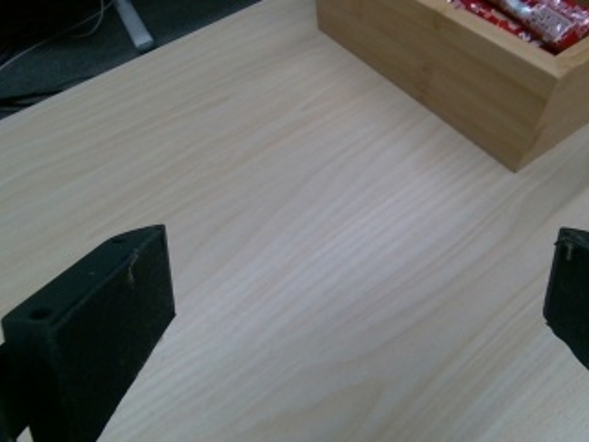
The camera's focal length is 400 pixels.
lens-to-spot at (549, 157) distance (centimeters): 25
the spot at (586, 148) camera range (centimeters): 25
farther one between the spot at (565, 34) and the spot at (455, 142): spot at (455, 142)
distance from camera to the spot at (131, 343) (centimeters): 8
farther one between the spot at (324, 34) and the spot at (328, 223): spot at (324, 34)
